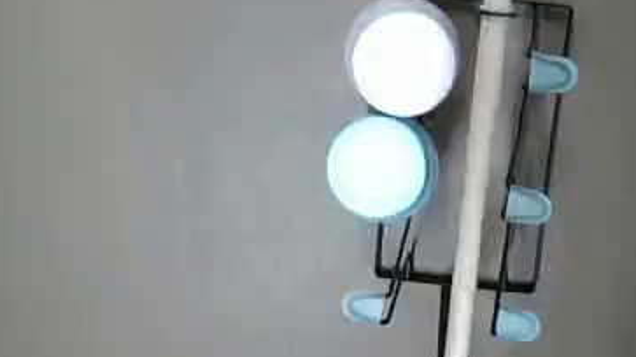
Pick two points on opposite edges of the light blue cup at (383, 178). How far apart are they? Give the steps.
True size: about 6.0 cm
Endpoints: (383, 116), (383, 221)
Size in pixels = 221 - 116 = 105 px
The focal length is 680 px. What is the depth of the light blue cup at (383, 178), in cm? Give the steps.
Depth = focal length * true size / size in pixels = 680 * 6.0 / 105 = 38.9 cm
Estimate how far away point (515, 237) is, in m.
0.550
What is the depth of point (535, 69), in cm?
36.6
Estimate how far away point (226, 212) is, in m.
0.566
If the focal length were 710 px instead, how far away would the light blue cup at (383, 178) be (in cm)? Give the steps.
Depth = focal length * true size / size in pixels = 710 * 6.0 / 105 = 40.6 cm
